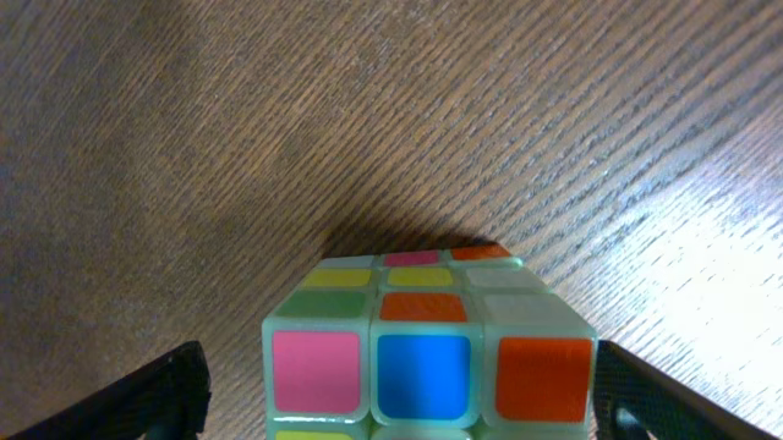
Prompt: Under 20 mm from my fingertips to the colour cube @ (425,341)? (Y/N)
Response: N

